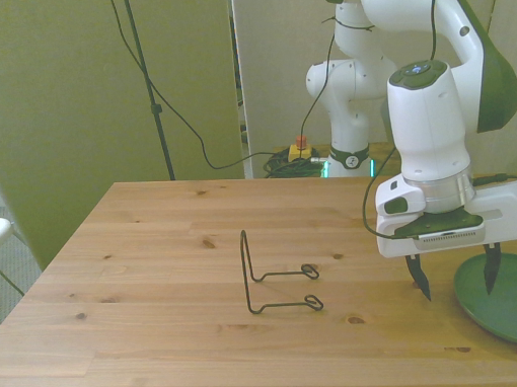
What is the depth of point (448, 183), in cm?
48.8
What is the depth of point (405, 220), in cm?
54.7
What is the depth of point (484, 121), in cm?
52.6
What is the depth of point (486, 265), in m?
0.566
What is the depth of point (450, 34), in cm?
59.5
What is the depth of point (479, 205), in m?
0.517
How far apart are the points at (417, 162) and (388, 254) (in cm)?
15.8
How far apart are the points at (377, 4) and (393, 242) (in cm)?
37.5
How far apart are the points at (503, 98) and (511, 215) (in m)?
0.150
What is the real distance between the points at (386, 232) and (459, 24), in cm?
31.5
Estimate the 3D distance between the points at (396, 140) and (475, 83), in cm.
13.2
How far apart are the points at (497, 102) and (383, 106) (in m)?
0.142
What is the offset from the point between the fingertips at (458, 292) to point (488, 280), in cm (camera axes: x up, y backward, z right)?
2.5, 3.5, 2.8
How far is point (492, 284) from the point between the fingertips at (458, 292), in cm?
5.2
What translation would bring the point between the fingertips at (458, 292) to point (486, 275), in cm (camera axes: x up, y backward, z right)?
3.3, 3.8, 2.3
